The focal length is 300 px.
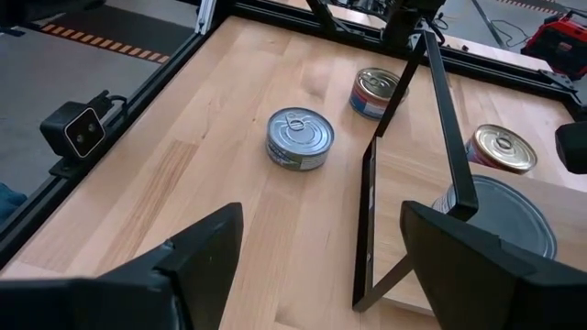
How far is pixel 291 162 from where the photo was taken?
36.1 cm

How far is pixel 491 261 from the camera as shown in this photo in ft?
0.213

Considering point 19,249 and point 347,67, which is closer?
point 19,249

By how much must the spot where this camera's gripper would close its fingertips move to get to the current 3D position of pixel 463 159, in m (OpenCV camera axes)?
(0.081, -0.022, 0.052)

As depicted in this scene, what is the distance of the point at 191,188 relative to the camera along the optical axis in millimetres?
330

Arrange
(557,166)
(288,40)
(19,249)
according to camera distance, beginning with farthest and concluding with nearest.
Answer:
1. (288,40)
2. (557,166)
3. (19,249)

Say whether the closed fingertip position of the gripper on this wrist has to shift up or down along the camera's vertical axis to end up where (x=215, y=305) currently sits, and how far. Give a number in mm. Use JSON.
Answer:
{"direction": "down", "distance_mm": 19}

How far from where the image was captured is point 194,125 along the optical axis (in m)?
0.396

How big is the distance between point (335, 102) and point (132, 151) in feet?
0.981

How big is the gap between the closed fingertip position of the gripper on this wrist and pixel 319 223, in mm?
226

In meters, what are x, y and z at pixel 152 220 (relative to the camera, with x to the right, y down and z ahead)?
(-0.142, 0.055, 0.299)

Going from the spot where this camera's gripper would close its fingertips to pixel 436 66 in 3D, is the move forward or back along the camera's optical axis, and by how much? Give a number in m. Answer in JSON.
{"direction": "forward", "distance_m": 0.120}

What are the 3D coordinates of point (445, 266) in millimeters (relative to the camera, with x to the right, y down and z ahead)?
(41, 28, 82)

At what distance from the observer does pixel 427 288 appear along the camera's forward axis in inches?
3.56

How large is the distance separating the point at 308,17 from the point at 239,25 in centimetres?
14.6

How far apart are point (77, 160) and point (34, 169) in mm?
1196

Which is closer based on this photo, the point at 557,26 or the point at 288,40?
the point at 288,40

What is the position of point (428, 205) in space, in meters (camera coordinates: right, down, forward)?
(0.142, 0.042, 0.316)

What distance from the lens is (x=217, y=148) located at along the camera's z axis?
1.231ft

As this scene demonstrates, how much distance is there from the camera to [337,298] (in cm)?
28.0

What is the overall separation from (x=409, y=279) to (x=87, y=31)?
238.2 cm

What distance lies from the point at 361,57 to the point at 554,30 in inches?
121.16

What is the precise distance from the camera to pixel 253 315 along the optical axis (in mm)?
258

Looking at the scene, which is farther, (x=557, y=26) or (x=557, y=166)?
(x=557, y=26)

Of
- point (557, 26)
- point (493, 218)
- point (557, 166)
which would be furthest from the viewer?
point (557, 26)

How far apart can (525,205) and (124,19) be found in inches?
99.16

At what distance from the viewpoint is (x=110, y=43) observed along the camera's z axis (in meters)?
1.856
